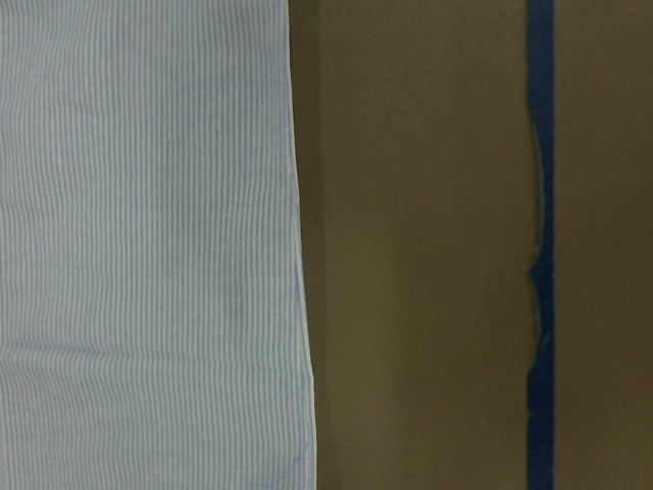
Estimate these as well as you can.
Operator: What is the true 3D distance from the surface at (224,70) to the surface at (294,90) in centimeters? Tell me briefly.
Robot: 3.1 centimeters or so.
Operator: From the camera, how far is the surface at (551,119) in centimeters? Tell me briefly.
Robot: About 17.5 centimeters from the camera.
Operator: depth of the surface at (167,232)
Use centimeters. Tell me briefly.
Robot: 20.8 centimeters.
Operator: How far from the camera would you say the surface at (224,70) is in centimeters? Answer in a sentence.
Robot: The camera is 19.9 centimeters from the surface at (224,70).
